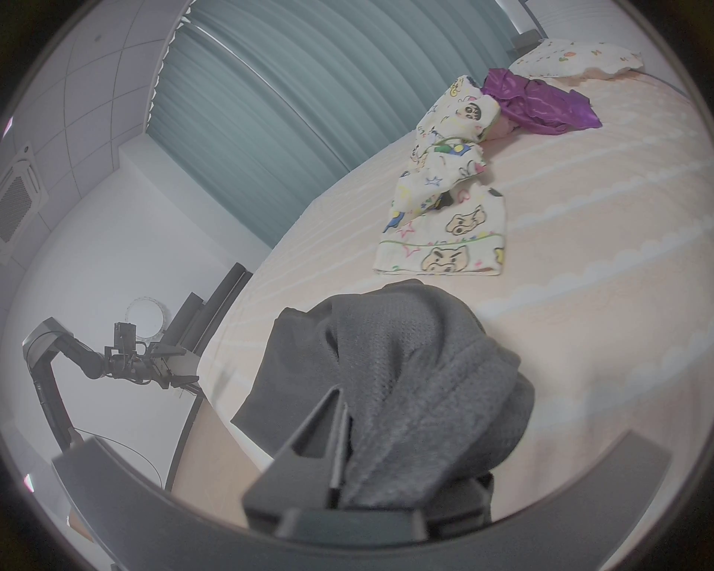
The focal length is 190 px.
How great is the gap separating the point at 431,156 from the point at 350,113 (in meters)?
1.45

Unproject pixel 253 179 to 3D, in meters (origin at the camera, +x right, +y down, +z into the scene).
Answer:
(-1.117, -1.149, 1.760)

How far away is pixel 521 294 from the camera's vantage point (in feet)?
0.36

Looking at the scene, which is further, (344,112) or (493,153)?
(344,112)

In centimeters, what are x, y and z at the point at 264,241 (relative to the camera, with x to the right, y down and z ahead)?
(-127.6, -62.6, 249.2)

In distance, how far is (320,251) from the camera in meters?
0.45

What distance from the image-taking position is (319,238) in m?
0.54

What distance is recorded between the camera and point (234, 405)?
26.9 cm

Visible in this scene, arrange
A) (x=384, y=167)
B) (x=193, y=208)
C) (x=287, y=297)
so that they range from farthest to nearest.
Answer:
(x=193, y=208) > (x=384, y=167) > (x=287, y=297)

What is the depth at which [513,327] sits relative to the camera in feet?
0.34

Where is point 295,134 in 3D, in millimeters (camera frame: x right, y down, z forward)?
(-518, -1293, 1334)

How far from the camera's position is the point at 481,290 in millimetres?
135

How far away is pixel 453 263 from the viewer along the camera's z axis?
0.17 metres

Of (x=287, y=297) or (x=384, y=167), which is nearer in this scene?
(x=287, y=297)

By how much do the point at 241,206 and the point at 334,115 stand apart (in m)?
1.59

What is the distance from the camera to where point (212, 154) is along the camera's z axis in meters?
1.54

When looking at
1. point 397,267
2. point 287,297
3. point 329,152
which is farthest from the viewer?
point 329,152

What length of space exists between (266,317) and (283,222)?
80.20 inches

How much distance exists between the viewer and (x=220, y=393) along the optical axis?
0.35 m

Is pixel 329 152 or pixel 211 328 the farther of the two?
pixel 211 328

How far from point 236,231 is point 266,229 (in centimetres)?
40.7

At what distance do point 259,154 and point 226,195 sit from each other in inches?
31.57

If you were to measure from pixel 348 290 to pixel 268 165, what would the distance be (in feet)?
6.53
